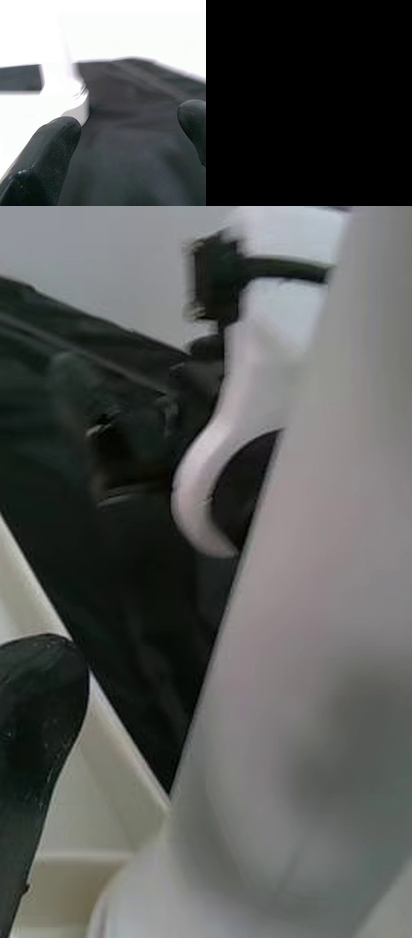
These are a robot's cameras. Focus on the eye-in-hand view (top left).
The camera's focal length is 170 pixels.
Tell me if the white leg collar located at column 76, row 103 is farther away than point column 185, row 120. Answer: Yep
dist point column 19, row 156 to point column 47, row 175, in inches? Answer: 0.5 in
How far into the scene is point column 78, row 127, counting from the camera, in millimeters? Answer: 102 mm
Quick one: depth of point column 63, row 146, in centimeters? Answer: 8.0 cm
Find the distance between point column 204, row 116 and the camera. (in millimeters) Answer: 76 mm
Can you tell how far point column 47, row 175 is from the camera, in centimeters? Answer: 6.6 cm
